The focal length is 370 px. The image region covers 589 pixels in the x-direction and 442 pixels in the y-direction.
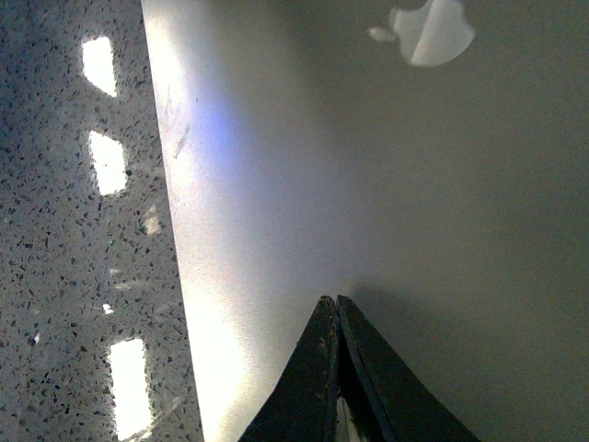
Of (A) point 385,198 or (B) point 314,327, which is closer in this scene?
(B) point 314,327

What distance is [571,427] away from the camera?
97 millimetres

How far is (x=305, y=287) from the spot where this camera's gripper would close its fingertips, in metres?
0.01

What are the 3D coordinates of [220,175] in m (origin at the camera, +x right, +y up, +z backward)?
(-0.027, 0.018, -0.133)

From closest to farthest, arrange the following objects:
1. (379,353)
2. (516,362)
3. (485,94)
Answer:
1. (379,353)
2. (516,362)
3. (485,94)

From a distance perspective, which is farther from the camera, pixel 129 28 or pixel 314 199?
pixel 129 28

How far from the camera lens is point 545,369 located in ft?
0.33

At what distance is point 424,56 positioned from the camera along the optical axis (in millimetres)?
133

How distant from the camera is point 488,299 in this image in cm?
10.6

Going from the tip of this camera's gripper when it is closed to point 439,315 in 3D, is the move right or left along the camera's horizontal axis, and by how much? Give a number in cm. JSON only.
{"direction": "right", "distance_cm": 3.4}

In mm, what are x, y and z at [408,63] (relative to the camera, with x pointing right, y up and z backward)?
(41, 59, -132)

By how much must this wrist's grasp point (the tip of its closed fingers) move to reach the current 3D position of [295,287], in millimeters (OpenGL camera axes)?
(-8, 3, -14)

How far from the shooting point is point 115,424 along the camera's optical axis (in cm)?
12.5

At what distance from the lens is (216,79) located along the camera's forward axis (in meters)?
0.14

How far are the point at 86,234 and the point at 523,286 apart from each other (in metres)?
0.15

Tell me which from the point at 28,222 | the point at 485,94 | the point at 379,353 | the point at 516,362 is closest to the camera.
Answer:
the point at 379,353

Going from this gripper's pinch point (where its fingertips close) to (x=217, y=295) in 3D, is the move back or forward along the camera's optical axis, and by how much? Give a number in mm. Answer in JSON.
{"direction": "forward", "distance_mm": 23}

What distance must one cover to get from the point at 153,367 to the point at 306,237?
0.07 metres

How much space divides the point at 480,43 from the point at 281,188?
90mm

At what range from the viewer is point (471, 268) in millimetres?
109

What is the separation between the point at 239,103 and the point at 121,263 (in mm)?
75

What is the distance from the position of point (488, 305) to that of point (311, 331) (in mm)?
58

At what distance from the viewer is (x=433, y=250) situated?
0.11 meters

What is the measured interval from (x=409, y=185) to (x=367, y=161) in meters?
0.02

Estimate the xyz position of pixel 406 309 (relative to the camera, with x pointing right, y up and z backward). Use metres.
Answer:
(0.033, -0.025, -0.108)

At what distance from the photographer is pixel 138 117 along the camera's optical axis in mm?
152

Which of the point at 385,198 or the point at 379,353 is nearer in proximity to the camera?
the point at 379,353
